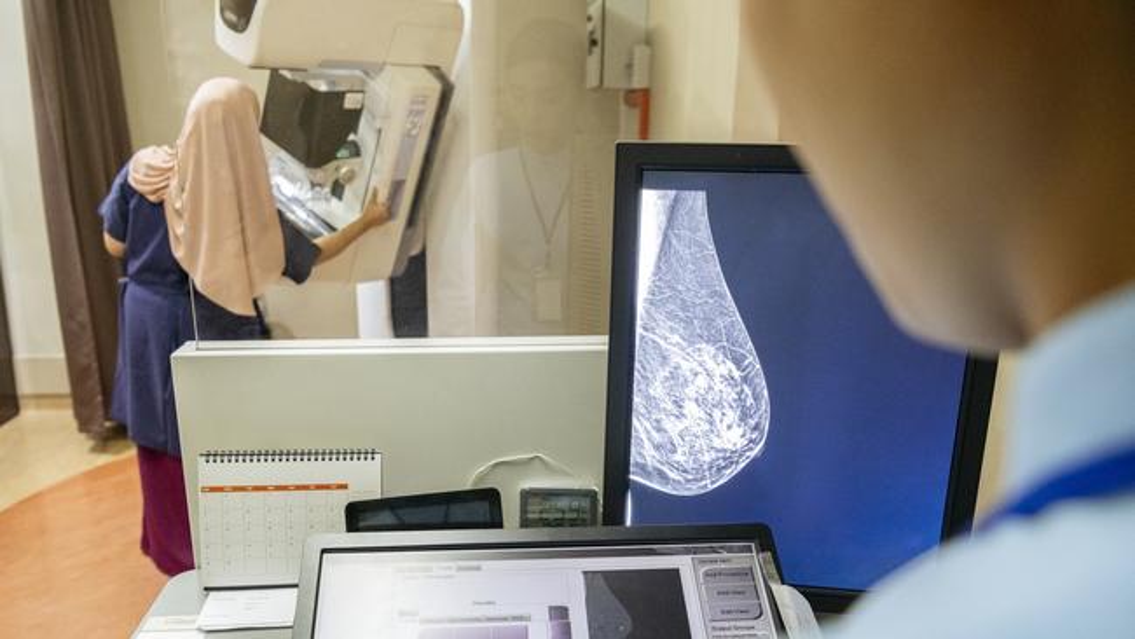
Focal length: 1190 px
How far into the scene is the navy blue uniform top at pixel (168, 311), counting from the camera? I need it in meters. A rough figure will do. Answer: Roughly 2.97 meters.
